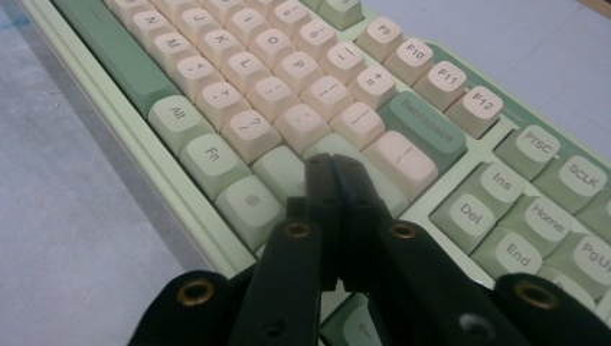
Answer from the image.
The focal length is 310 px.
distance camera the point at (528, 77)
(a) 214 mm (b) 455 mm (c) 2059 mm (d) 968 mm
(a) 214 mm
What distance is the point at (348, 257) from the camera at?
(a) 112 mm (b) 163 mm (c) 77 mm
(c) 77 mm
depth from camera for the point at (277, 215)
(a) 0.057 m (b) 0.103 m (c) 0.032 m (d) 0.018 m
(b) 0.103 m
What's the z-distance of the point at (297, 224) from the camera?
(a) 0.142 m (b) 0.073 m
(b) 0.073 m
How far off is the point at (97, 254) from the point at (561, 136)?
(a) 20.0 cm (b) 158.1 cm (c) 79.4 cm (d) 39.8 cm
(a) 20.0 cm
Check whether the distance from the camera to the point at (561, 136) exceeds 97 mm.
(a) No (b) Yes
(b) Yes
